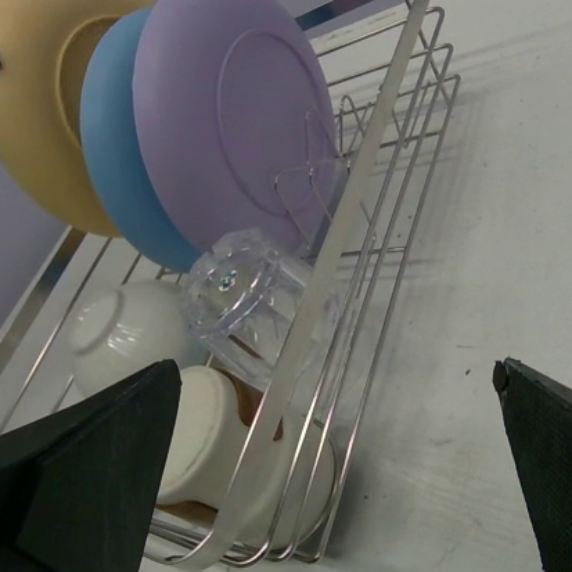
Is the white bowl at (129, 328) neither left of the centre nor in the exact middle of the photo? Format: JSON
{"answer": "no"}
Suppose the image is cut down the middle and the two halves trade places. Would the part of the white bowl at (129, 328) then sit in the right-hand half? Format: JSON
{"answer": "yes"}
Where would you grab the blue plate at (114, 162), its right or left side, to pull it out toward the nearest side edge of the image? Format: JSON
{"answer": "left"}
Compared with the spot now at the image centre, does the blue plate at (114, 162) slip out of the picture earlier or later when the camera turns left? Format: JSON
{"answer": "later"}
